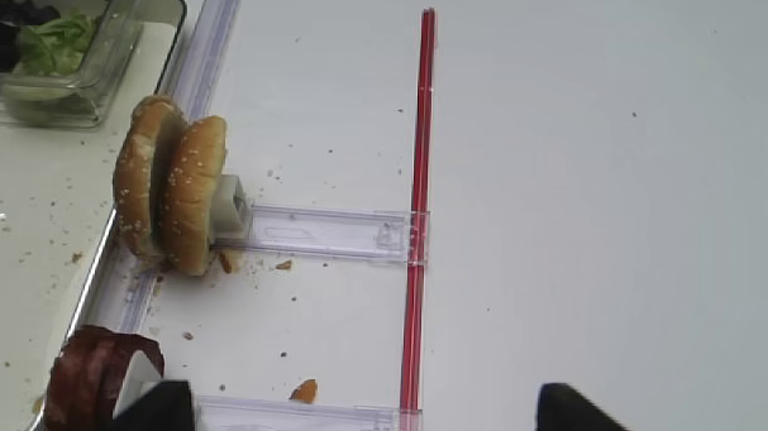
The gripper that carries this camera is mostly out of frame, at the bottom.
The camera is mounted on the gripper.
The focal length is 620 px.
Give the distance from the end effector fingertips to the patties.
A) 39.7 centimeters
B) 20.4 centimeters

B

